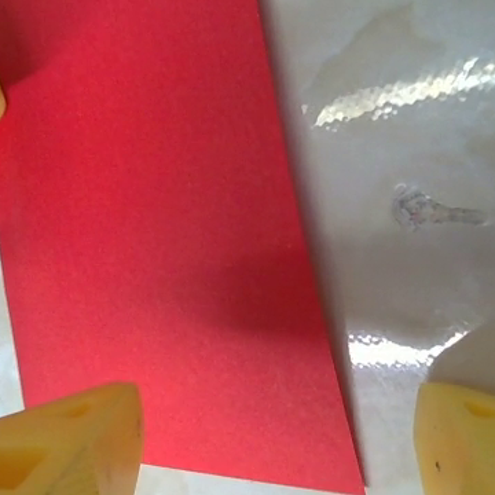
On the wrist cam picture, the red paper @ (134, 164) is away from where the fingers aim, vertically, by 0.031 m up.
Laterally, the red paper lies away from the gripper tips by 0.030 m to the left.
From the look of it, the red paper is 0.111 m from the camera.
